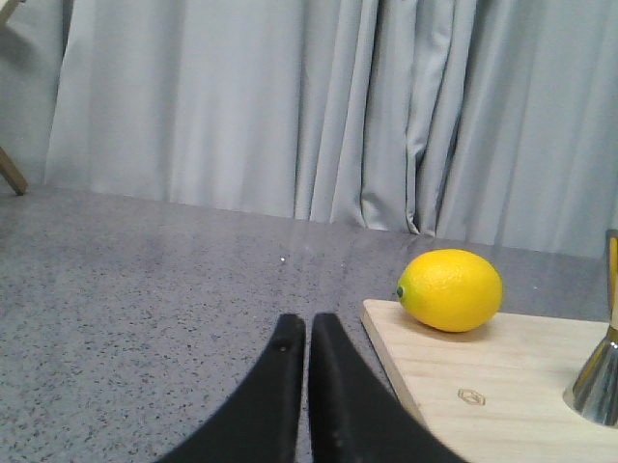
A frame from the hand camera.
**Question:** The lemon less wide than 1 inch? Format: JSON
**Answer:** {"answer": false}

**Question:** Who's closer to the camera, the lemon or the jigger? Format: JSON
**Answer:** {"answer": "jigger"}

